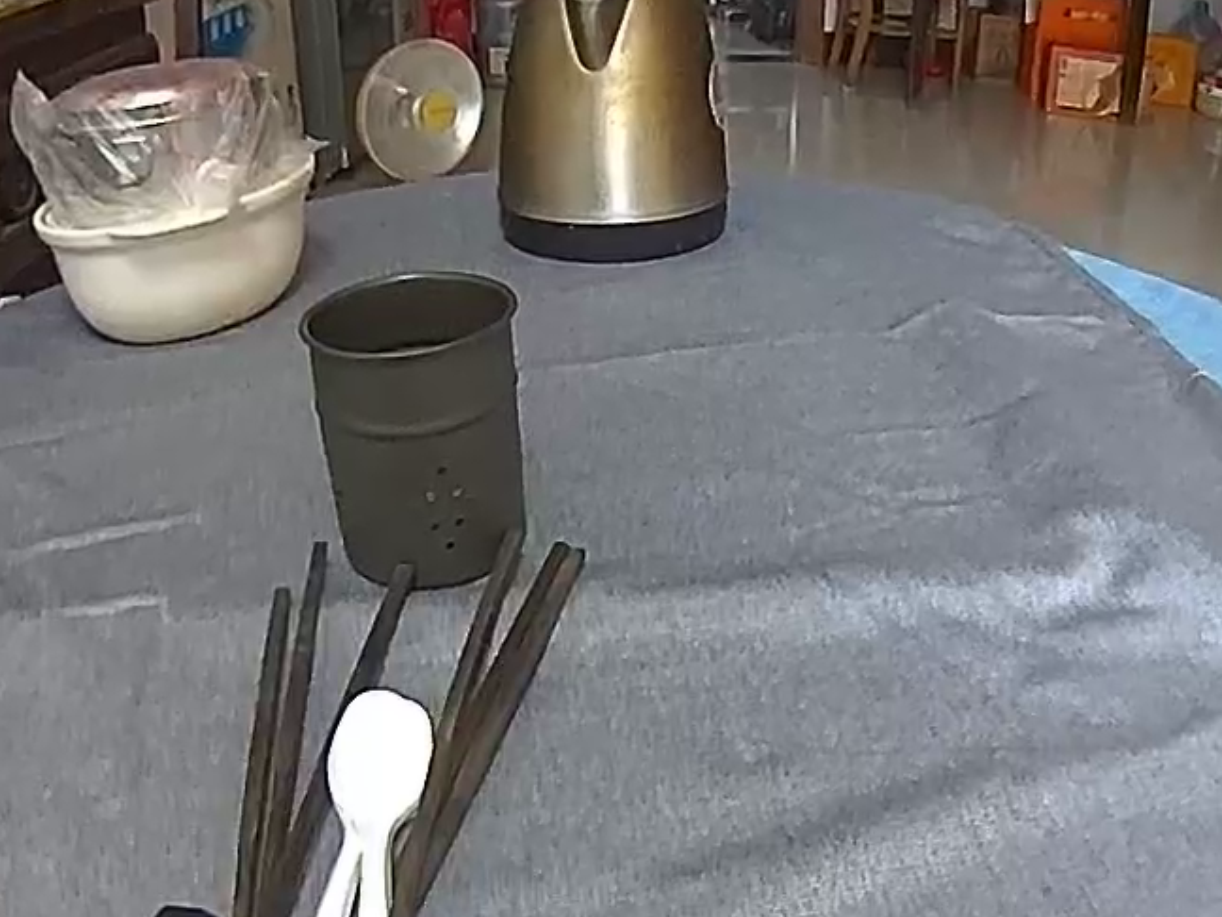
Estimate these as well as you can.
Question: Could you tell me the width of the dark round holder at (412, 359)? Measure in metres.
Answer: about 0.074 metres

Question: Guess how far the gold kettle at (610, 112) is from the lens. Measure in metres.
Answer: about 0.685 metres

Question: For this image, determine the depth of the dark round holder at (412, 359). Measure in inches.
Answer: about 15.2 inches

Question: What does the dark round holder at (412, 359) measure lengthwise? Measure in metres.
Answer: about 0.123 metres

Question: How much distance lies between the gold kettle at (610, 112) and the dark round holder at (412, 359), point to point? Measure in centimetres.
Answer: about 37.0 centimetres

